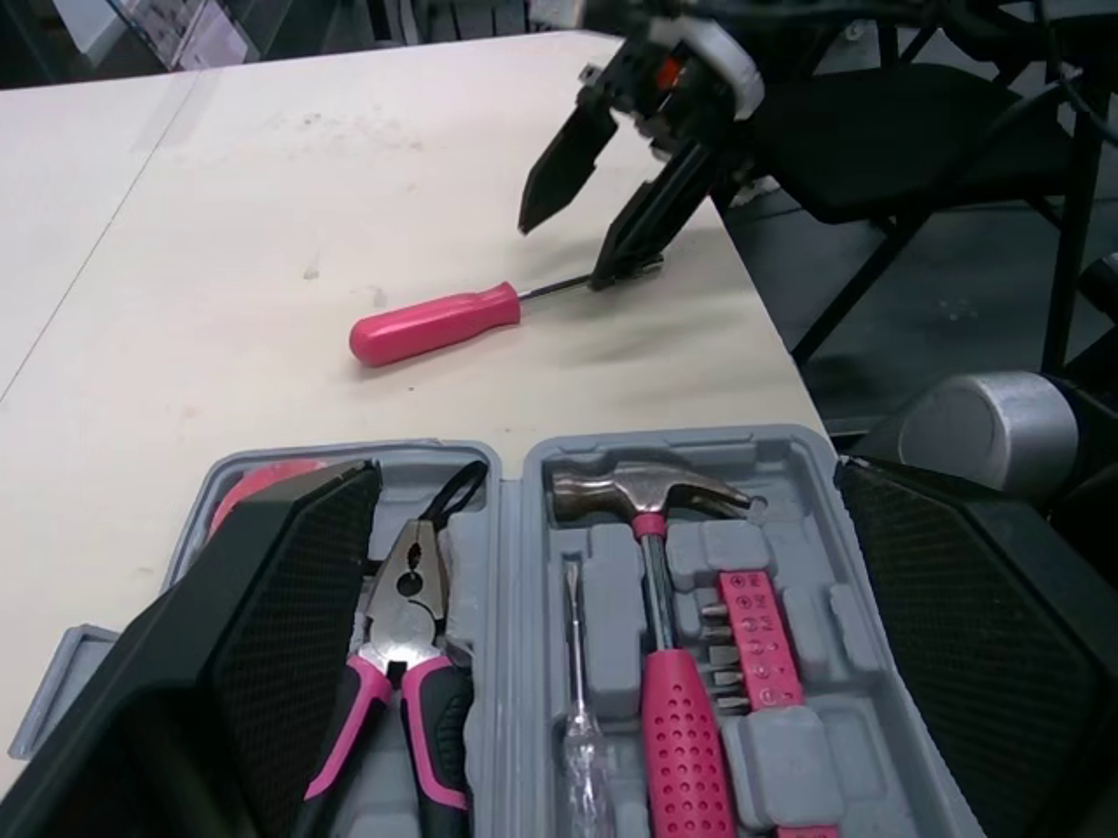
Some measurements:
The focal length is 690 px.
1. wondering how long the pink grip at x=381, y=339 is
about 8cm
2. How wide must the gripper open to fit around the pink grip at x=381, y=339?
about 2cm
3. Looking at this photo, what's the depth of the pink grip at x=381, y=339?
about 33cm
